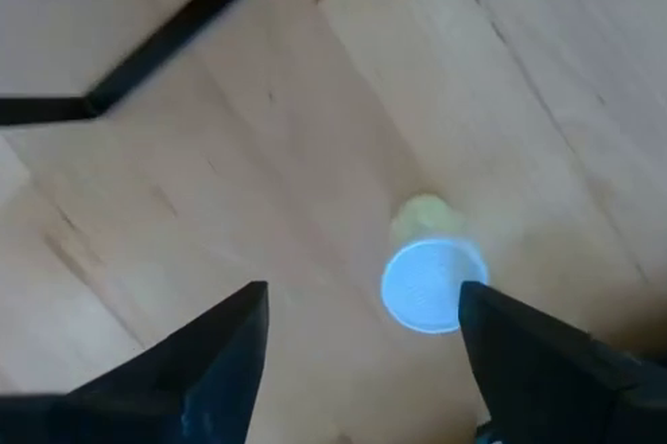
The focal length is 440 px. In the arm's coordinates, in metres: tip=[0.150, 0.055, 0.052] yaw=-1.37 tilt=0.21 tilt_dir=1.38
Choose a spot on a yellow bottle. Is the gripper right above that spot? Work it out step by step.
Yellow bottle: at (433, 275)
Spot straight below the gripper: (386, 232)
Gap right in the picture ≈ 0.015 m
Gap up in the picture ≈ 0.005 m, after correcting for the viewing angle (in raw pixels, the point is below the landing spot)
Picture right, in the arm's axes = (cos(yaw), sin(yaw)) = (cos(-1.37), sin(-1.37)) = (0.199, -0.980)
Picture up, in the arm's axes = (-sin(yaw), cos(yaw)) = (0.980, 0.199)
Move = gap right × picture right + gap up × picture up = 0.015 × (0.199, -0.980) + 0.005 × (0.980, 0.199) = (0.008, -0.014) m
Target = tip + move = (0.150, 0.055) + (0.008, -0.014) = (0.158, 0.041) m
Distance to move = √(0.008² + (-0.014)²) = 0.016 m
Lined up (within 0.02 m)? 0.016 < 0.02, so yes
